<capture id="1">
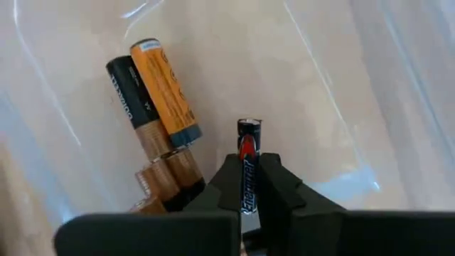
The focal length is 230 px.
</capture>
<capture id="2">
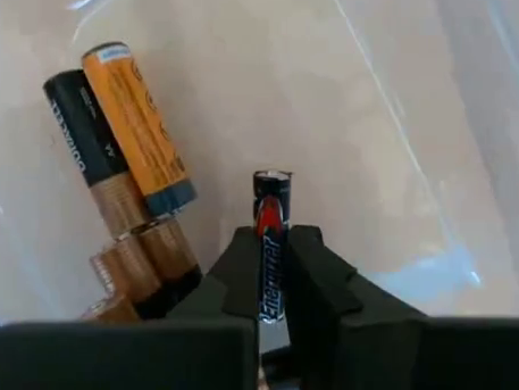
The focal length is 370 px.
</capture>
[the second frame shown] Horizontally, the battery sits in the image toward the left.
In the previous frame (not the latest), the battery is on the left.
